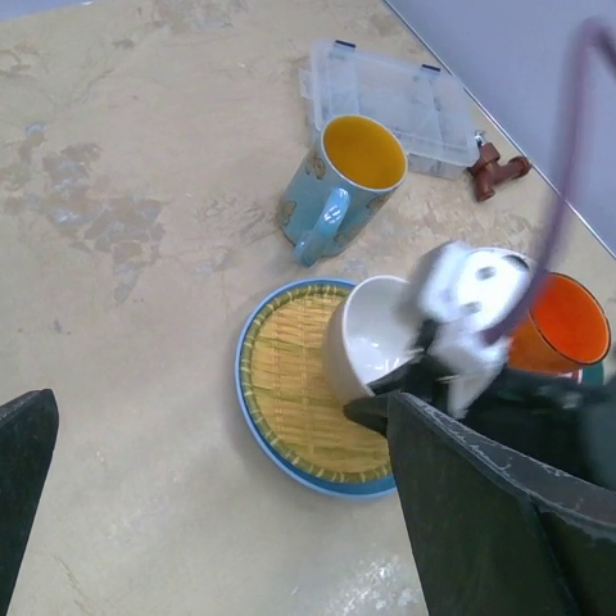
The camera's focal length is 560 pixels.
<question>how far away is the yellow woven plate from the camera in this shot</question>
<answer>Approximately 0.460 m.</answer>
<question>Looking at the picture, what's the actual width of the cup at [333, 211]?</question>
<answer>Probably around 0.079 m.</answer>
<question>Please tell me how long the cup at [333, 211] is.</question>
<answer>Best guess, 0.134 m.</answer>
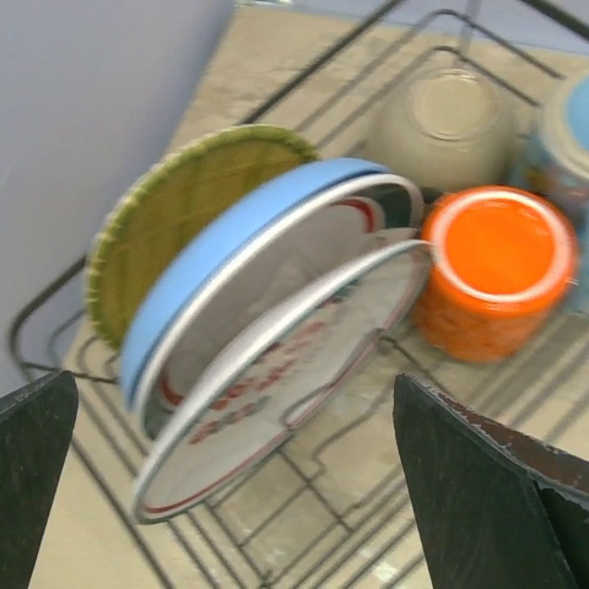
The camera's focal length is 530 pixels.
<question>how far away is the white red-dotted plate at [279, 371] from the camera in this shot</question>
<answer>Approximately 0.284 m.</answer>
<question>Looking at the picture, what's the actual width of the orange cup?</question>
<answer>Probably around 0.072 m.</answer>
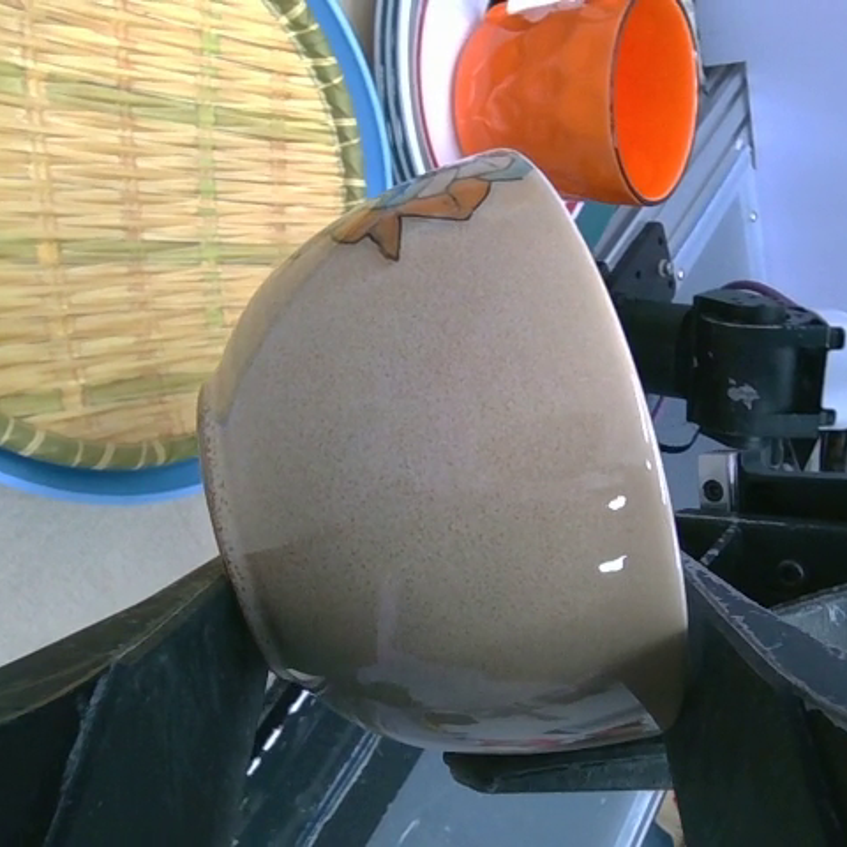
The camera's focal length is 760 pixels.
<question>how far away is the cup at [436, 486] from the camera in this shot</question>
<answer>Approximately 0.095 m.</answer>
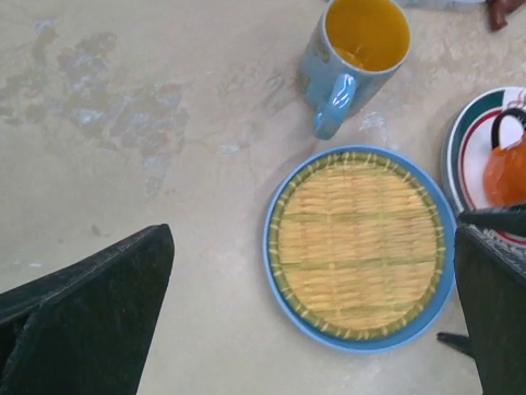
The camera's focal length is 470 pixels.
<question>how far away is the plain blue plate at [353, 346] from the camera in this shot</question>
<answer>Approximately 0.426 m.</answer>
